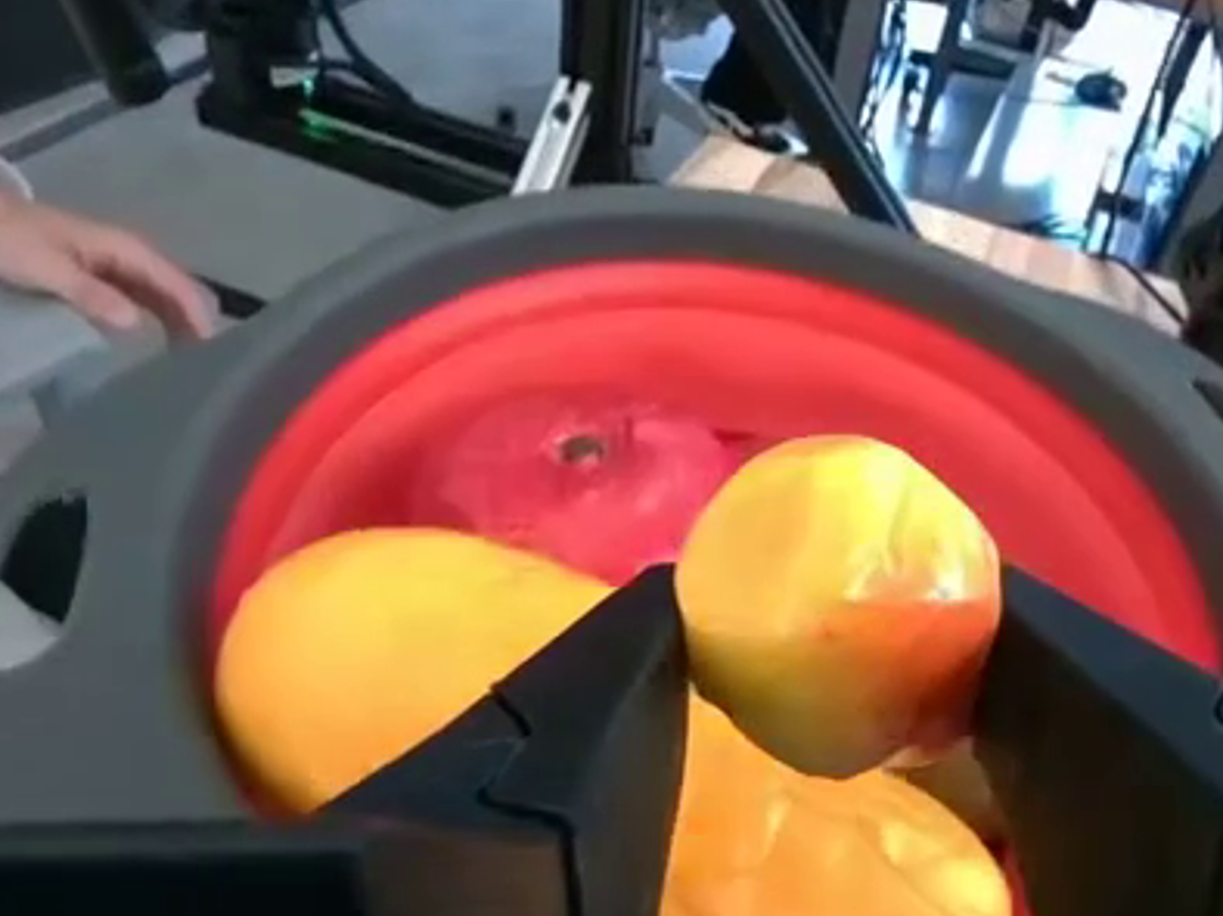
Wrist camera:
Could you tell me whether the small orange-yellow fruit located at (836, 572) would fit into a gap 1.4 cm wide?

Nope

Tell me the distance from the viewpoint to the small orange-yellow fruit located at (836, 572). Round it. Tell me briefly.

About 9 cm.

